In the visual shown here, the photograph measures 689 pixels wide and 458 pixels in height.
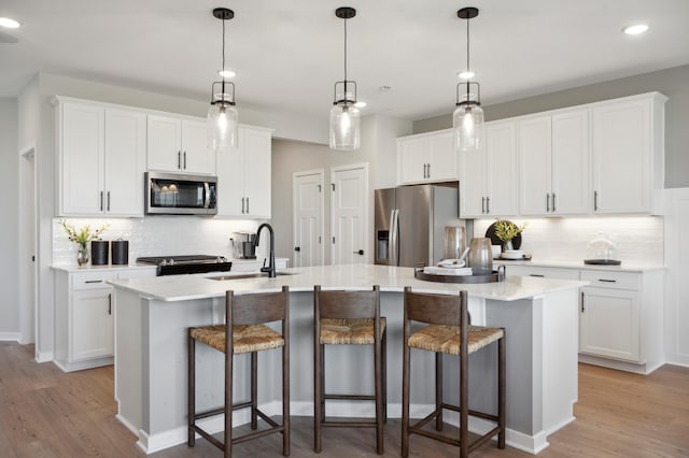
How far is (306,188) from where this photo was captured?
24.7 ft

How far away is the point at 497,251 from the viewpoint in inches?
209

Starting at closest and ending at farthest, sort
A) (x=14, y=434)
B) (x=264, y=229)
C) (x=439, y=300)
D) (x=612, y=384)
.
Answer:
(x=439, y=300) → (x=14, y=434) → (x=612, y=384) → (x=264, y=229)

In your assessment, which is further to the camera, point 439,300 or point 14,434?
point 14,434

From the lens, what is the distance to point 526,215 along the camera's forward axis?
17.7 ft

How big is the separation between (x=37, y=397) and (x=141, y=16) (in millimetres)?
2833

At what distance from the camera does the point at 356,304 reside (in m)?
2.72

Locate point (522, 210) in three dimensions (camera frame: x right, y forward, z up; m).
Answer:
(1.89, 5.43, 0.20)

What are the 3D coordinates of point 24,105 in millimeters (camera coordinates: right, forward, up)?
(-3338, 5348, 1285)

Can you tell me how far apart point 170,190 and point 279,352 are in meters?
2.59

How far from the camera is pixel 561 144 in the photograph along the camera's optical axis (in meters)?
5.09

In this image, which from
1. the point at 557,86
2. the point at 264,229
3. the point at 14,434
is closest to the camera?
the point at 14,434

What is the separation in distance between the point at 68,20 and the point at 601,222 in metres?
4.93

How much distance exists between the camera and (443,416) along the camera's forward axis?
3242 millimetres

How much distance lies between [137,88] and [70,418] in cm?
328

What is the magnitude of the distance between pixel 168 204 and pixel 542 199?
3.80 meters

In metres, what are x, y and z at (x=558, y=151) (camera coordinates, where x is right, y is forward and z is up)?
(2.13, 5.11, 0.78)

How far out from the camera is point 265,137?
6.01 meters

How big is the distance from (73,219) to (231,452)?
3.21 m

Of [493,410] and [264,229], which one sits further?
[264,229]

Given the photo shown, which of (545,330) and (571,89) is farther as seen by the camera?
(571,89)

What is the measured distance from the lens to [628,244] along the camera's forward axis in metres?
4.92

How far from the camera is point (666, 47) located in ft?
13.5
